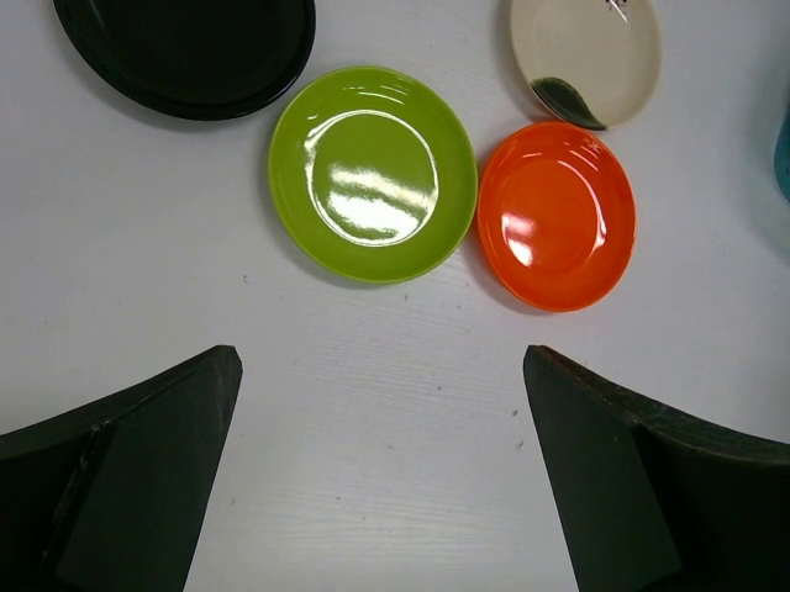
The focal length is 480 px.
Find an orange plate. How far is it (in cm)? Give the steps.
Location: (556, 209)
Edges: (556, 122), (556, 311)
Size in the image = 311 − 122 = 189 px
Physical size ≈ 15.1 cm
Distance from the camera = focal length × physical size / size in the image = 480 × 15.1 / 189 = 38.3 cm
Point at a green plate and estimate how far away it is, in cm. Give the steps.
Location: (374, 169)
Edges: (373, 68), (373, 281)
Size in the image = 281 − 68 = 213 px
Physical size ≈ 14.8 cm
Distance from the camera = focal length × physical size / size in the image = 480 × 14.8 / 213 = 33.4 cm
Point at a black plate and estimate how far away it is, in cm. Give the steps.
Location: (204, 61)
Edges: (85, 60), (306, 60)
Size in the image = 306 − 85 = 221 px
Physical size ≈ 12.8 cm
Distance from the camera = focal length × physical size / size in the image = 480 × 12.8 / 221 = 27.8 cm
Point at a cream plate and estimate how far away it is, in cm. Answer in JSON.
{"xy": [588, 54], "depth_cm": 40.8}
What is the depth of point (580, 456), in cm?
10.7
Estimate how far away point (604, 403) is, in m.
0.096
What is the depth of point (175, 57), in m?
0.298
